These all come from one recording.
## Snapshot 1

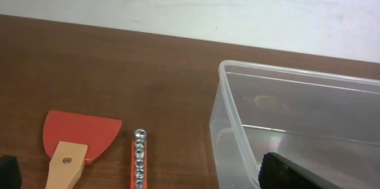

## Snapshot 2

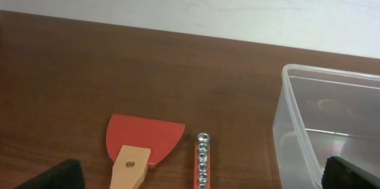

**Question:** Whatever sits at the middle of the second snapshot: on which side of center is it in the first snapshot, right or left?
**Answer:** left

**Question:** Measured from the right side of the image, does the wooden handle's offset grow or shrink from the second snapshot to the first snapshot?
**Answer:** grow

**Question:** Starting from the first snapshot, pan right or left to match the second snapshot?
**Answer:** left

